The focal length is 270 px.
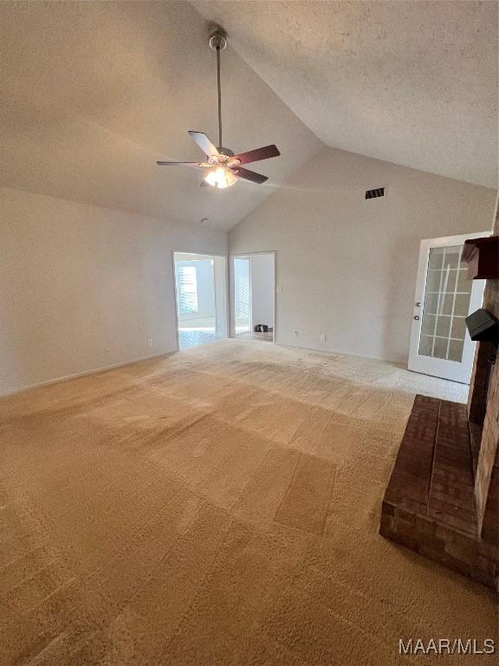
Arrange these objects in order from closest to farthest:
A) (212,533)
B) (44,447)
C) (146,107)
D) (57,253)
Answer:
(212,533), (44,447), (146,107), (57,253)

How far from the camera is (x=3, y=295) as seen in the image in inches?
126

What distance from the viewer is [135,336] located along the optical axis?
4.67 m

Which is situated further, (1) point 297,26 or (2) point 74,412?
(2) point 74,412

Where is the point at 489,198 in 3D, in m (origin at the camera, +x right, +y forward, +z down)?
(3.06, 3.39, -1.71)

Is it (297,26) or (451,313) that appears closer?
(297,26)

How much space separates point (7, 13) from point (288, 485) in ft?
11.9

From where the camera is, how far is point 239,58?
2.50 metres

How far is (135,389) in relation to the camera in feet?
11.3

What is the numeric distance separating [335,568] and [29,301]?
4.18 metres

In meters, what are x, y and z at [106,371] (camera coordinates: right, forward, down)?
(-2.26, 4.19, 0.61)

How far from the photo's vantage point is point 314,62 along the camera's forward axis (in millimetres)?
2131

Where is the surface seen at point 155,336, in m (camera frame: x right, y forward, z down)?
(-1.76, 4.99, 0.07)

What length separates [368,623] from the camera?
3.57 feet

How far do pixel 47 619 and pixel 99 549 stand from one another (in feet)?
0.99

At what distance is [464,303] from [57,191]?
18.3 feet

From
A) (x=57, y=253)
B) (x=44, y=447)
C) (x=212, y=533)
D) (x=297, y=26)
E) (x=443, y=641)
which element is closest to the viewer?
(x=443, y=641)

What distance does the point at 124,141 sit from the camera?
3.03 meters

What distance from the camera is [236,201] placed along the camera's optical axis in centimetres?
509

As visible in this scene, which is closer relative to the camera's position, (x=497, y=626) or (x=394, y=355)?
(x=497, y=626)

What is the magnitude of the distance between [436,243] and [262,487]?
3.86m

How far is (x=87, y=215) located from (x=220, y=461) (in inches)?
154

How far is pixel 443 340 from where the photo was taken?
382 centimetres
